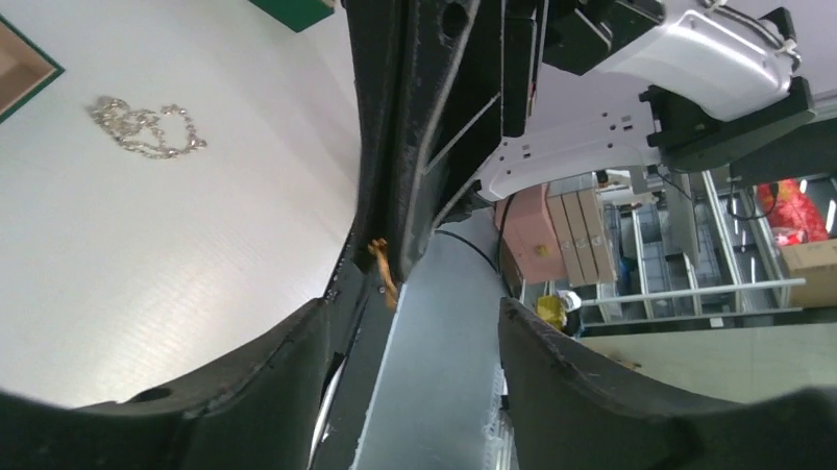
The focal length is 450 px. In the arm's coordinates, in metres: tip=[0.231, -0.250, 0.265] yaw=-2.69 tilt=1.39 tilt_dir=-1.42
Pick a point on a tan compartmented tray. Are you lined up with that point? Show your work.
Tan compartmented tray: at (10, 68)
Where the gripper would land if lowered vertically: (67, 355)
Error right in the picture ≈ -0.071 m
Error up in the picture ≈ 0.166 m
Picture right, in the arm's axes = (cos(yaw), sin(yaw)) = (cos(-2.69), sin(-2.69)) = (-0.900, -0.436)
Picture up, in the arm's axes = (-sin(yaw), cos(yaw)) = (0.436, -0.900)
Move = error right × picture right + error up × picture up = -0.071 × (-0.900, -0.436) + 0.166 × (0.436, -0.900) = (0.136, -0.118) m
New position = tip + move = (0.231, -0.250) + (0.136, -0.118) = (0.367, -0.368) m
Distance to move = √(0.136² + (-0.118)²) = 0.180 m
Lined up (within 0.02 m)? 0.180 ≥ 0.02, so no
